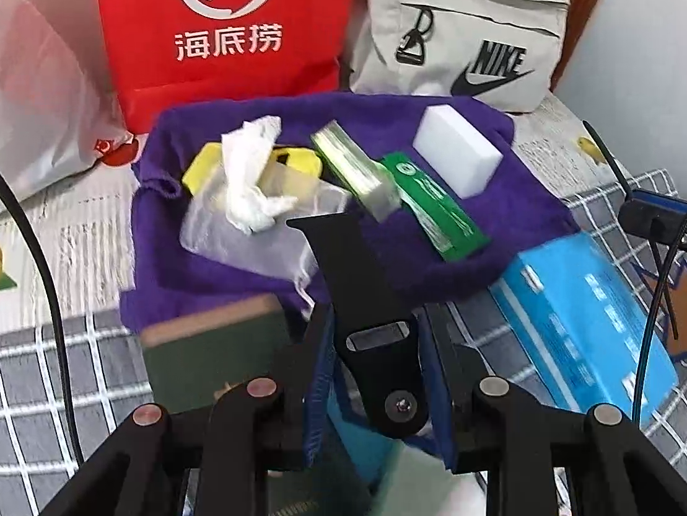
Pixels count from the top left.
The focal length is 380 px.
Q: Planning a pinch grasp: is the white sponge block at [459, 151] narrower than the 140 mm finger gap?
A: Yep.
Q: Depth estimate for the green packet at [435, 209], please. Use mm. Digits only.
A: 326
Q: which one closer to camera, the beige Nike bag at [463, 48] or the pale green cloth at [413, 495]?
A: pale green cloth
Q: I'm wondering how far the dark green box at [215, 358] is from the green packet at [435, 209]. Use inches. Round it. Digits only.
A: 9
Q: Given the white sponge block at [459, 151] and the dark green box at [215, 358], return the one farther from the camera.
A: white sponge block
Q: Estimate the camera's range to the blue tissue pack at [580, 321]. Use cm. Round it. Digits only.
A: 23
